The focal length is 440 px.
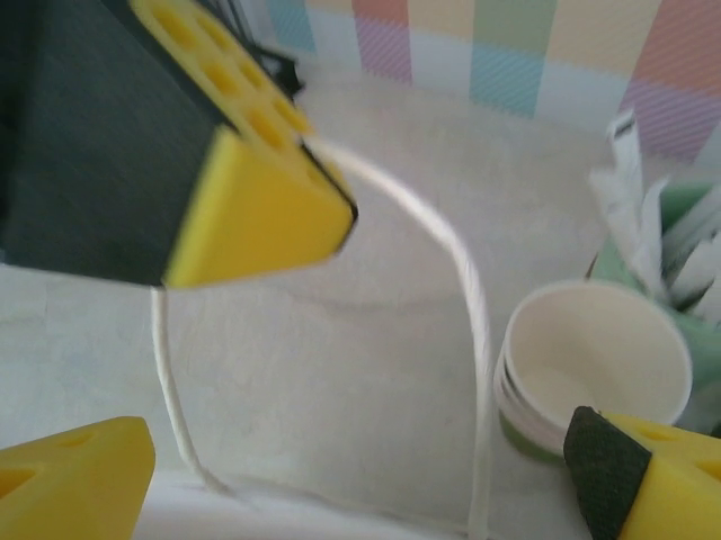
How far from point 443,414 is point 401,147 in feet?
1.081

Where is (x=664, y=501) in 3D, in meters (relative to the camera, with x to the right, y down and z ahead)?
(0.046, 0.035, 0.066)

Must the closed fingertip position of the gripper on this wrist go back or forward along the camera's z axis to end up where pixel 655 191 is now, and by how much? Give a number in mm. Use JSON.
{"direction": "forward", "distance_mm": 112}

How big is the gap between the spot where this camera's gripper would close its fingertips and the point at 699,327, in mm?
221

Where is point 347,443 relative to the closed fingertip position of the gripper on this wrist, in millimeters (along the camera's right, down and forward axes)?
(-8, 112, 283)

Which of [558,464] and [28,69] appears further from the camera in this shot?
[558,464]

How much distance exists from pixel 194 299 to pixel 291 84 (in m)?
0.347

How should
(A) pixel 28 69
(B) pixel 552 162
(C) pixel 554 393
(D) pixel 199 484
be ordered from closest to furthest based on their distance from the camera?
(A) pixel 28 69 < (C) pixel 554 393 < (D) pixel 199 484 < (B) pixel 552 162

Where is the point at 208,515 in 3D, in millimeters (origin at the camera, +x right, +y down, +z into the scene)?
(-121, 202, 362)

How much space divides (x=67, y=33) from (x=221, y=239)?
0.129 ft

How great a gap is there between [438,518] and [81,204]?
1.127 ft

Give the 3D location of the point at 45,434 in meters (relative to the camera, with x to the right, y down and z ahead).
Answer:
(-0.301, 0.159, 0.426)

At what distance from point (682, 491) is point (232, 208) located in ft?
0.270

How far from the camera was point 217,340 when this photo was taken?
450 millimetres

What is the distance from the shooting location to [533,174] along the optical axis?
495 mm

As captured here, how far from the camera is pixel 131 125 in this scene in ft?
0.238

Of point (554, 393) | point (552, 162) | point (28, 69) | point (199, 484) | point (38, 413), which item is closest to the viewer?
point (28, 69)

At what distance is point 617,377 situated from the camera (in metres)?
0.275

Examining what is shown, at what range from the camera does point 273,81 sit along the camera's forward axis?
11.3 centimetres

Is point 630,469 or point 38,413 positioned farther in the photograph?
point 38,413

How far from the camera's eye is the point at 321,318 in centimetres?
44.4

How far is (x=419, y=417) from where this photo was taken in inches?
14.84

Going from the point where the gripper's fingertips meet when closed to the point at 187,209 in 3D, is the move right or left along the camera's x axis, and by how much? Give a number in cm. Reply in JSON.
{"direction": "left", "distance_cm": 3.1}

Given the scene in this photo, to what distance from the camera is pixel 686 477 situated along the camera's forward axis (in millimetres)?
63

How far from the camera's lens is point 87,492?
72 millimetres

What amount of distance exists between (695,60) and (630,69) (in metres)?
0.052

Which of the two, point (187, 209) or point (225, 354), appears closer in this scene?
point (187, 209)
